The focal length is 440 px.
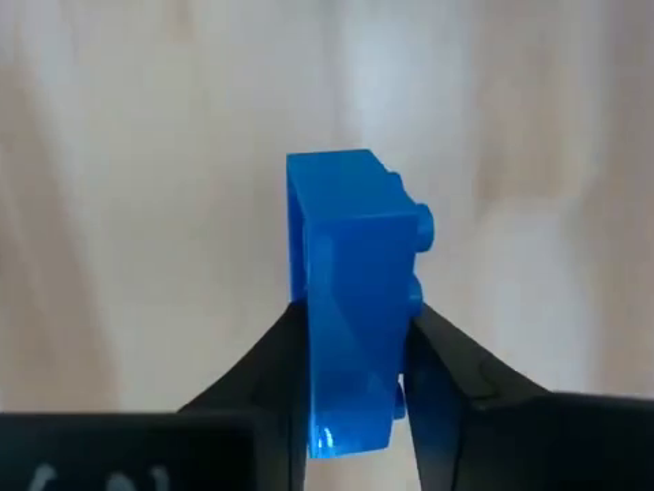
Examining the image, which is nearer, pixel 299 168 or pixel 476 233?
pixel 299 168

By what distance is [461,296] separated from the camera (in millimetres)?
170

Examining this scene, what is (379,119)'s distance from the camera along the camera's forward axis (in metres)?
0.148

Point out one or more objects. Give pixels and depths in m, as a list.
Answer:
- blue block (348, 273): 0.080 m

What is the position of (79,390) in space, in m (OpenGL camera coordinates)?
(-0.087, -0.051, -0.150)

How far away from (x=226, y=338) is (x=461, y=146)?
4.17 inches

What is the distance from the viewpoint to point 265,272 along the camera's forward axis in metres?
0.153

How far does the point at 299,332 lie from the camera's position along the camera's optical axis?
0.288ft

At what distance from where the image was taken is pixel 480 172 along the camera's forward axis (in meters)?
0.159

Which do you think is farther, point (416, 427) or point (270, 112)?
point (270, 112)

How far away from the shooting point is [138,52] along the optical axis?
0.129 meters

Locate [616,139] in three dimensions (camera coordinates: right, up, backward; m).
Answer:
(0.105, 0.038, -0.167)

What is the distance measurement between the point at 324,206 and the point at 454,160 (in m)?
0.092

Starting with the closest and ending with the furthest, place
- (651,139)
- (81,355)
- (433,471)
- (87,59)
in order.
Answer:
(433,471) → (87,59) → (81,355) → (651,139)

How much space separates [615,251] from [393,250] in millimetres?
141

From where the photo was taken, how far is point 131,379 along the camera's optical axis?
153 mm

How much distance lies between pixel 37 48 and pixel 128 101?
0.093 ft

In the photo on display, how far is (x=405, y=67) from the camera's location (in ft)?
0.477
